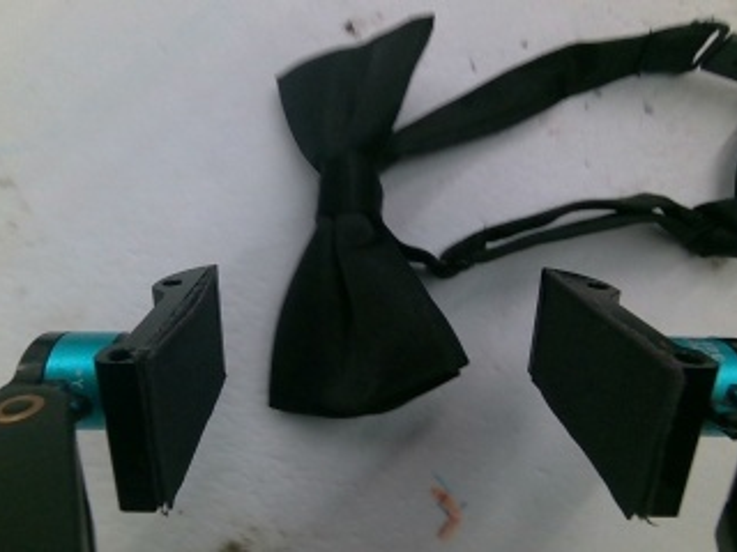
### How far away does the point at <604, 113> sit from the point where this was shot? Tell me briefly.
Close to 5.9 inches.

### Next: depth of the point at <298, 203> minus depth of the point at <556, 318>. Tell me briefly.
by 1.9 inches

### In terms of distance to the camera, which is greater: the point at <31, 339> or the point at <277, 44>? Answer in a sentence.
That would be the point at <277, 44>.

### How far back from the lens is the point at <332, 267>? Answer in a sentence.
It's about 4.9 inches away.

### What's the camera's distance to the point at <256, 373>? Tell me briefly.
About 5.1 inches.

